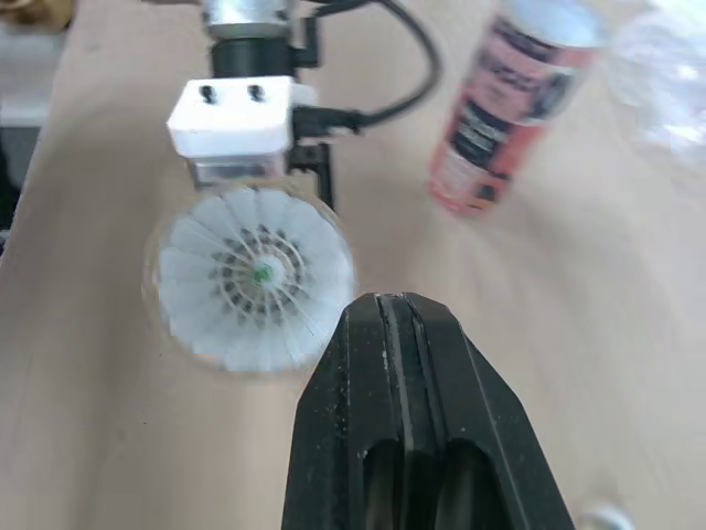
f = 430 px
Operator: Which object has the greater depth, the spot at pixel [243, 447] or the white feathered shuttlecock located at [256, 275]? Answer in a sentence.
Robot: Given the spot at pixel [243, 447] and the white feathered shuttlecock located at [256, 275], the farther one from the lens is the spot at pixel [243, 447].
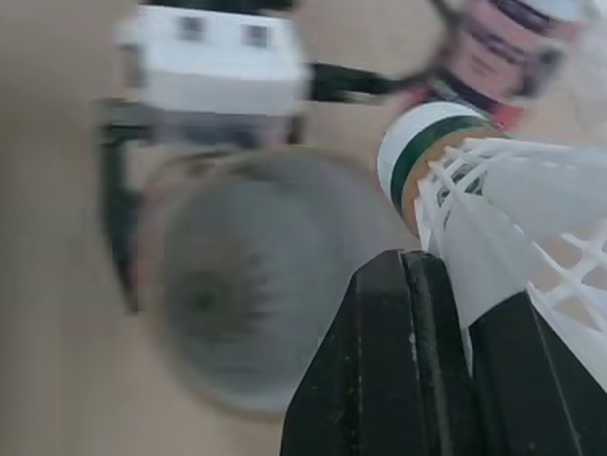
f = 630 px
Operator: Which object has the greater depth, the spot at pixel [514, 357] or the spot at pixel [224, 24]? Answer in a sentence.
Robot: Given the spot at pixel [514, 357] and the spot at pixel [224, 24], the farther one from the lens is the spot at pixel [224, 24].
